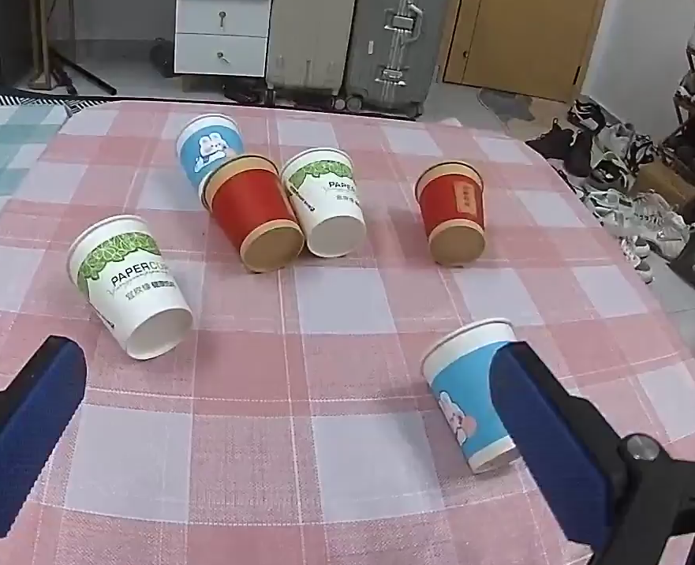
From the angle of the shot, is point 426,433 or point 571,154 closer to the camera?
point 426,433

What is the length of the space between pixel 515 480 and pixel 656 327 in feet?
0.885

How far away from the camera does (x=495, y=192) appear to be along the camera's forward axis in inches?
23.25

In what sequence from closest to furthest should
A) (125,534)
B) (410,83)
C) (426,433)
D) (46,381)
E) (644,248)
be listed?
(46,381)
(125,534)
(426,433)
(644,248)
(410,83)

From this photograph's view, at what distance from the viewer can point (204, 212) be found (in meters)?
0.455

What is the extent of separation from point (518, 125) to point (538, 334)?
1.972 metres

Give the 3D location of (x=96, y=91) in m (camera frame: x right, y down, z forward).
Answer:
(-1.001, -0.746, 1.644)

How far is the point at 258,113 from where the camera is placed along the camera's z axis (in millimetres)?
644

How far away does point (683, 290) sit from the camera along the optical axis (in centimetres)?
132.1

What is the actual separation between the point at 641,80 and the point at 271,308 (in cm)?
260.5

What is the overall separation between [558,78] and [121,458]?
2889mm

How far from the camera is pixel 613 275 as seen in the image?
0.501 m

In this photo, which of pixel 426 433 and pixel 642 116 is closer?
pixel 426 433

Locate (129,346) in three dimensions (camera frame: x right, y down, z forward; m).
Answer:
(-0.140, 0.045, 0.294)

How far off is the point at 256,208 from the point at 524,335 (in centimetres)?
25.6

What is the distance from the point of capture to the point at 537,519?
28.1 centimetres

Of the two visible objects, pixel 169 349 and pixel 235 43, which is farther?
pixel 235 43

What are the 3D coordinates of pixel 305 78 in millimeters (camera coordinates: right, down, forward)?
(-151, -776, 1734)

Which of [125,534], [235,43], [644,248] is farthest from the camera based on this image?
[235,43]

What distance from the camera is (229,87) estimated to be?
176.9 cm

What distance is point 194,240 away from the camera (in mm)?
422

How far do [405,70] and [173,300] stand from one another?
168.5 cm

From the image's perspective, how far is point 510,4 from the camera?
212.0 centimetres
